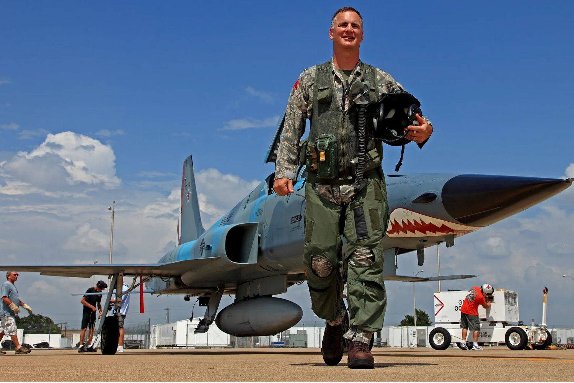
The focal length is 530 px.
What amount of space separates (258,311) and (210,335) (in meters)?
22.8

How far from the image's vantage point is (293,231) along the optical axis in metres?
8.11

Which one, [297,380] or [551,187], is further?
[551,187]

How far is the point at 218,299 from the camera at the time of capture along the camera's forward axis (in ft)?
38.5

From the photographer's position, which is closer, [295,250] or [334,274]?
[334,274]

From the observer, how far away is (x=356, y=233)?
137 inches

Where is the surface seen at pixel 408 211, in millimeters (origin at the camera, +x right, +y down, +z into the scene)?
(1459, 241, 6406)

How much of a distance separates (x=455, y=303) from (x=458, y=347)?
1228 mm

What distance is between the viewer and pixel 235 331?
32.5 ft

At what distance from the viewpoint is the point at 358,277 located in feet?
11.2

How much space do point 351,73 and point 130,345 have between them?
2869cm

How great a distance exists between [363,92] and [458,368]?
73.2 inches

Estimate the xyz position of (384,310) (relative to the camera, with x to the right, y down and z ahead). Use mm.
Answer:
(624, 764, 3416)

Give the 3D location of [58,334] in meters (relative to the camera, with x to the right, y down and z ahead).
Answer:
(-13.69, 8.57, 31.98)

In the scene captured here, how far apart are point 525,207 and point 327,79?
9.35 feet

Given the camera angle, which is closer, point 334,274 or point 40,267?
point 334,274

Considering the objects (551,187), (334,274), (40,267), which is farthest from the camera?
(40,267)

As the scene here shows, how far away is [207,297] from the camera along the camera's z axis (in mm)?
12992

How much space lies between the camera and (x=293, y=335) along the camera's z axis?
90.6 feet

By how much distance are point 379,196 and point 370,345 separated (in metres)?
0.98

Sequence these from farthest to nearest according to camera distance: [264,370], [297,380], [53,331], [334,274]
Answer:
[53,331]
[334,274]
[264,370]
[297,380]

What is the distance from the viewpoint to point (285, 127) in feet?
13.1

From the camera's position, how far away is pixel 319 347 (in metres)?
22.5
